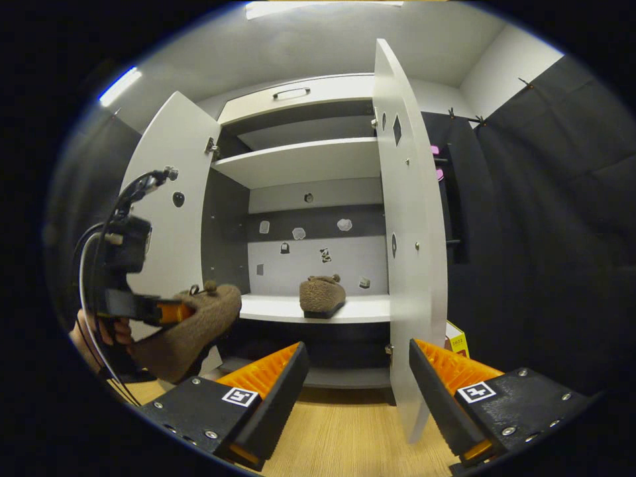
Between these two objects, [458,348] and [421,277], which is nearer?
[421,277]

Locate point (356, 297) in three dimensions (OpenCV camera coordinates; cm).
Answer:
(11.2, 20.6, 61.6)

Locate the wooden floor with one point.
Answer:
(340, 437)

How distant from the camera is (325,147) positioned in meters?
0.51

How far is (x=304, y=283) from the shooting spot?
17.13 inches

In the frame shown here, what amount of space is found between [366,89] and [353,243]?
0.56m

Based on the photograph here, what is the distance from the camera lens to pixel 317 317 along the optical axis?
415 mm

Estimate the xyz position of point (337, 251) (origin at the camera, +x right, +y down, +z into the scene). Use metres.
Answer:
(0.066, 0.050, 0.714)

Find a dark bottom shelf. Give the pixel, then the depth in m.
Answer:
(333, 377), 0.428 m

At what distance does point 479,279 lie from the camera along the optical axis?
0.65m

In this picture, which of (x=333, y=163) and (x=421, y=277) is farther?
(x=333, y=163)

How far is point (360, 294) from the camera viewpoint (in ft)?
2.23

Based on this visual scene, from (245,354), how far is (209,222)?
45.1cm

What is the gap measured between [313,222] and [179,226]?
452 millimetres

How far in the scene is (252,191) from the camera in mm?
803

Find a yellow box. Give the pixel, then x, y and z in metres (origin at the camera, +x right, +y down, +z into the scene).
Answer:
[456, 341], at (0.310, 0.275, 0.358)

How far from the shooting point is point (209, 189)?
538 millimetres

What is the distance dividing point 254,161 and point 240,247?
1.112ft

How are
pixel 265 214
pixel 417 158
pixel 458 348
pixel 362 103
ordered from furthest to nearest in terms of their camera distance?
pixel 265 214, pixel 362 103, pixel 458 348, pixel 417 158

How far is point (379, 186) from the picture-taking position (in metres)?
0.70
